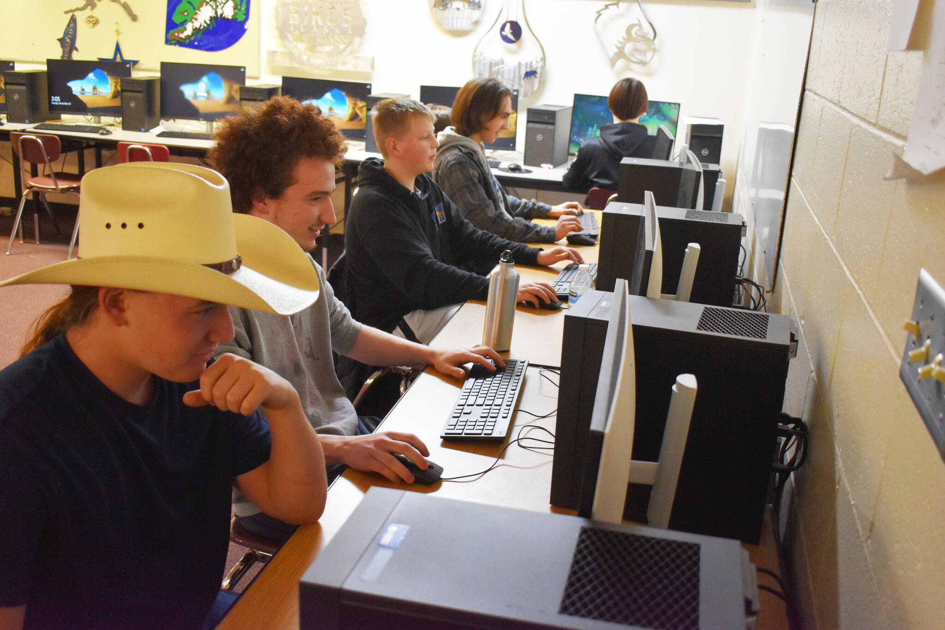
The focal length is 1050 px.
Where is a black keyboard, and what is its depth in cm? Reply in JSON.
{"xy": [486, 402], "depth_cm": 230.0}
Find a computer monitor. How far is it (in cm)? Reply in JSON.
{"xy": [621, 432], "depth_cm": 147.1}
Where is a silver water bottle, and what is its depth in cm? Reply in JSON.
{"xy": [501, 304], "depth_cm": 254.9}
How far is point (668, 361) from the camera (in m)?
1.829
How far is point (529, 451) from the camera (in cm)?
215.2
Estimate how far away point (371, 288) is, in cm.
317.6
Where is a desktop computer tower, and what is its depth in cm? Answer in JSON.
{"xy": [717, 411], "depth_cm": 181.4}
